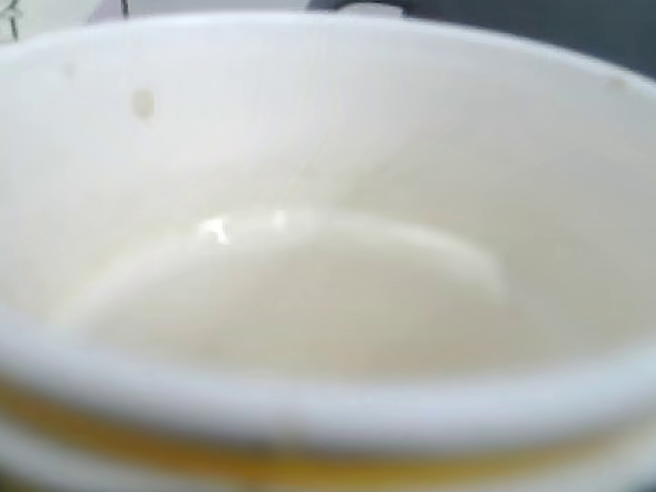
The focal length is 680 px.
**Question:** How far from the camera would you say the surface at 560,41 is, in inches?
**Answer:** It's 7.0in away.

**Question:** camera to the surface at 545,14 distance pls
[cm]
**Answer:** Around 17.5cm.

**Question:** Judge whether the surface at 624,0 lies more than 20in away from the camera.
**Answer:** No.

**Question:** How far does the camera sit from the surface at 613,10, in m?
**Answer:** It's 0.173m away.

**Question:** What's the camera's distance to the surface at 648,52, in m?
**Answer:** The depth is 0.181m.

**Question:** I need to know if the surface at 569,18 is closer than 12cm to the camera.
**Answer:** No.

